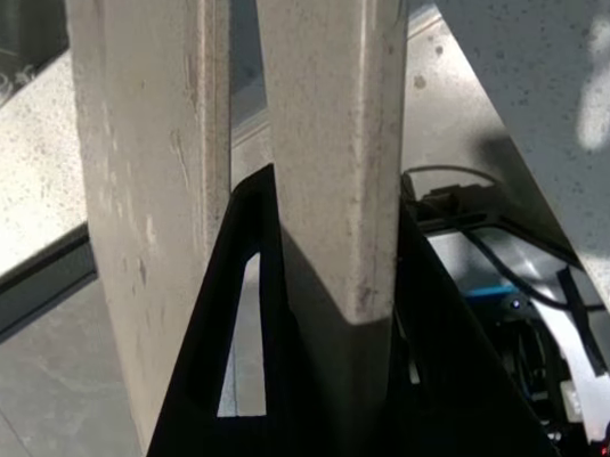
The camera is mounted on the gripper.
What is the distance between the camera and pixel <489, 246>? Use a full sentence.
Measured from the camera, pixel <489, 246> is 108.0 centimeters away.
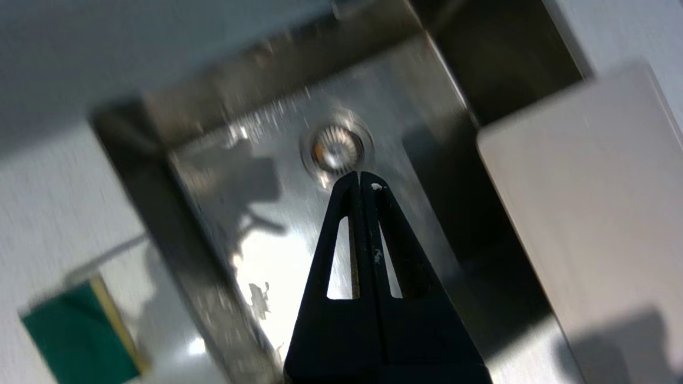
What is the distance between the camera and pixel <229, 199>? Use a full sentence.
Measured from the camera, pixel <229, 199> is 58.7 centimeters away.
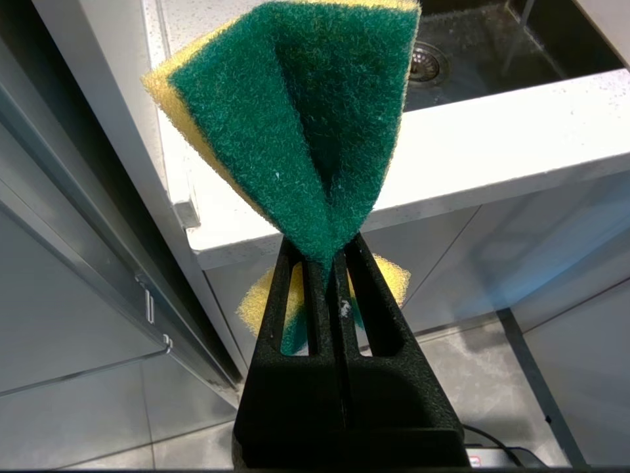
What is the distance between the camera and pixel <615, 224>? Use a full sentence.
Measured from the camera, pixel <615, 224> is 69.2 centimeters away.
